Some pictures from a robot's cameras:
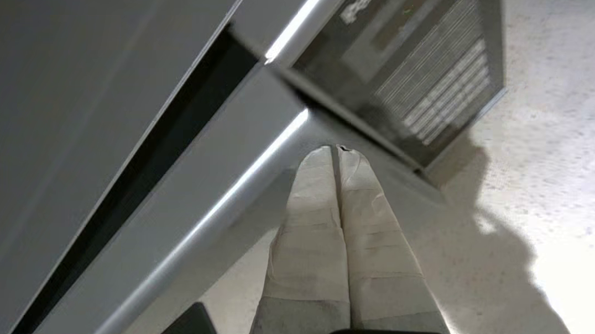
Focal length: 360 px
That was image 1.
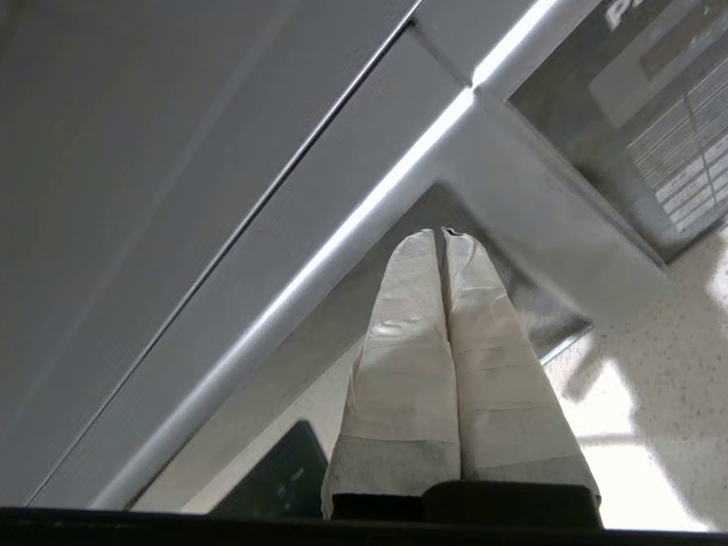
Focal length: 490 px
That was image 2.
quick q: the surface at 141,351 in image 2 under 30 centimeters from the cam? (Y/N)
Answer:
Y.
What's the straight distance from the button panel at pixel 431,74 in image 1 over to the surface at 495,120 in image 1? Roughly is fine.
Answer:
My estimate is 19 centimeters.
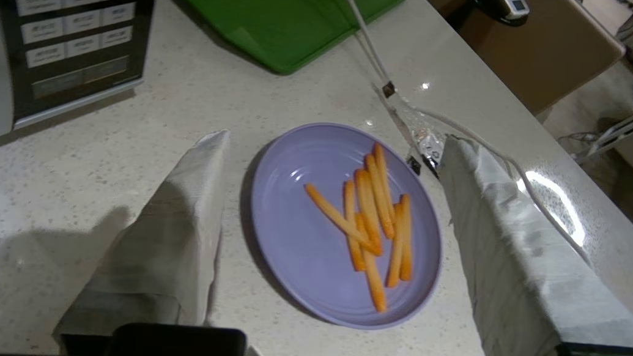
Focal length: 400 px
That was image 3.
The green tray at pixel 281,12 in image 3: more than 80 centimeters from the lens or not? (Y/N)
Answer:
N.
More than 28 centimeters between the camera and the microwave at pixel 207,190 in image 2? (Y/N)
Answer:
N.
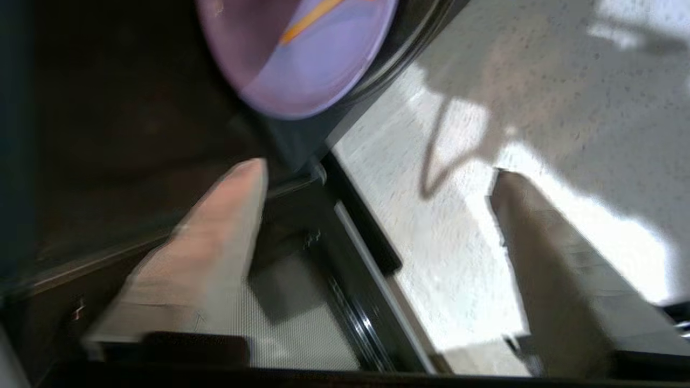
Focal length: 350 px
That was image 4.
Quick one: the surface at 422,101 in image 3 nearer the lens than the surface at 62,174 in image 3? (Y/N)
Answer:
N.
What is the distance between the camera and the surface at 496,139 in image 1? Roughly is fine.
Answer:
Close to 33 centimeters.
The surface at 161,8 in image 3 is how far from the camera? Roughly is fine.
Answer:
I'd estimate 39 centimeters.
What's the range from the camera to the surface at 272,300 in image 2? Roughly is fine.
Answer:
13 centimeters, roughly.
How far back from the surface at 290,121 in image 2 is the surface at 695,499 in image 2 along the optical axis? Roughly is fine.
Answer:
About 16 centimeters further away.
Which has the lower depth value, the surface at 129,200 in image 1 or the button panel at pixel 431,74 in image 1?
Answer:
It's the surface at 129,200 in image 1.
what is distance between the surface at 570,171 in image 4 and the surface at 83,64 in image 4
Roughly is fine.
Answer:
Straight line: 40 centimeters.
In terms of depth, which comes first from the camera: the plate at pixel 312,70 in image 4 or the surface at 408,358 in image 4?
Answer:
That's the plate at pixel 312,70 in image 4.
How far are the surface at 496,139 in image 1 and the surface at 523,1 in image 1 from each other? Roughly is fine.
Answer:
Just about 13 centimeters.
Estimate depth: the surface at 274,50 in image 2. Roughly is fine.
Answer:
The camera is 14 centimeters from the surface at 274,50 in image 2.
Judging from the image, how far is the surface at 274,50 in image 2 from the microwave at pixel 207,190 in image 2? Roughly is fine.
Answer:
My estimate is 4 centimeters.
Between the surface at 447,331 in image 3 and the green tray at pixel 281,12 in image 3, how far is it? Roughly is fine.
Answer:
I'd say 38 centimeters.
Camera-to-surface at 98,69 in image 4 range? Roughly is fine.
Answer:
I'd estimate 30 centimeters.
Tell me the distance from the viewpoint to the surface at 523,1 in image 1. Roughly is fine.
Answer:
It's about 34 centimeters away.
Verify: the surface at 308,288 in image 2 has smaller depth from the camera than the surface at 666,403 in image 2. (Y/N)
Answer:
Y.
